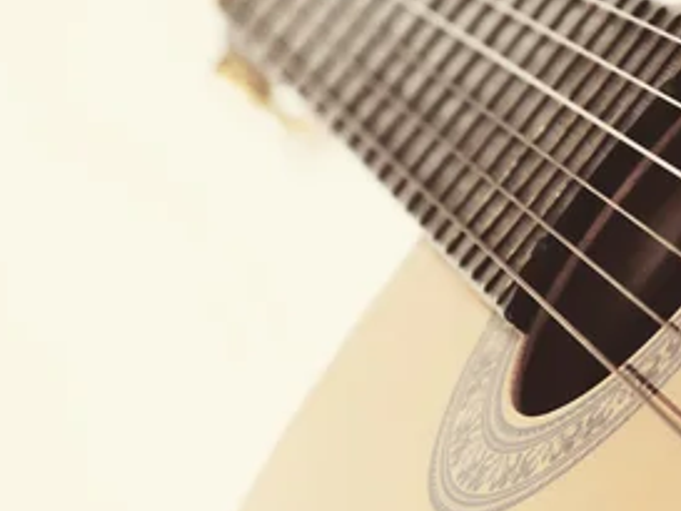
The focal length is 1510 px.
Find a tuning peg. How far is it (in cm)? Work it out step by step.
Location: (255, 88)
Edges: (223, 58), (303, 128)
Size in the image = √((303 − 223)² + (128 − 58)²) = 106 px
Real size ≈ 3.7 cm
Depth = focal length × real size / size in the image = 1510 × 3.7 / 106 = 52.7 cm
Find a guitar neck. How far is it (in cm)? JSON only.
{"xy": [452, 58], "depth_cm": 41.9}
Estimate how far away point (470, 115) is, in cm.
40.4
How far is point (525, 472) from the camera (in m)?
0.340
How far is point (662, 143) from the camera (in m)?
0.363
